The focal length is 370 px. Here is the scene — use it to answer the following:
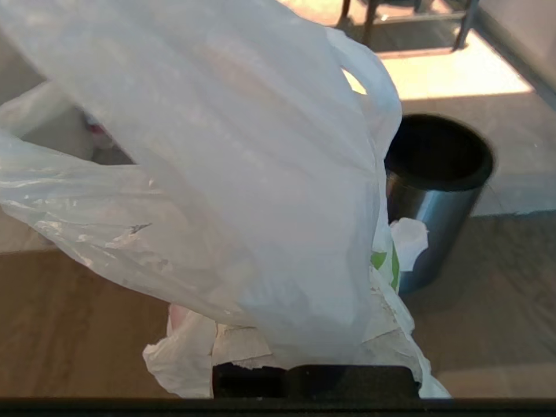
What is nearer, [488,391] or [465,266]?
[488,391]

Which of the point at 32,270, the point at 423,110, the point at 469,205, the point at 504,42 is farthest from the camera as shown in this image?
the point at 504,42

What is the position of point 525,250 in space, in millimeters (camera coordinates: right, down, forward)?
(588, 100, 915)

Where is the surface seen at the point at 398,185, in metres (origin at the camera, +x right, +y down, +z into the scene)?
(0.200, -0.038, 0.638)

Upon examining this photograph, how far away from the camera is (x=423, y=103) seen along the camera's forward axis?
4.329 feet

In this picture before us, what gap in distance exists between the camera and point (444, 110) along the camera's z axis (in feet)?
4.22

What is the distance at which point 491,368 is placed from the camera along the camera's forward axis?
28.91 inches

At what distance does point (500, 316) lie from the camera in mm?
803

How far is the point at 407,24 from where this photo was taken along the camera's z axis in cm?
175.7

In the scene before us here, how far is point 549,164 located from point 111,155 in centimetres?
128.4

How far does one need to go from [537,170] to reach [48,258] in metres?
1.34

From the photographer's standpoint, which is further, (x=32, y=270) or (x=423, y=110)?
(x=423, y=110)

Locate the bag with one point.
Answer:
[237, 173]

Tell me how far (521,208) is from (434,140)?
0.44 m

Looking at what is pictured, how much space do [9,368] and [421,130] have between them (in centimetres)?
94.0

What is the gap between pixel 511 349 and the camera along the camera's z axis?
759 millimetres

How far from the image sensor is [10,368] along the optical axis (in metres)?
0.72

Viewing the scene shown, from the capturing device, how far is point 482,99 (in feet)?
4.39
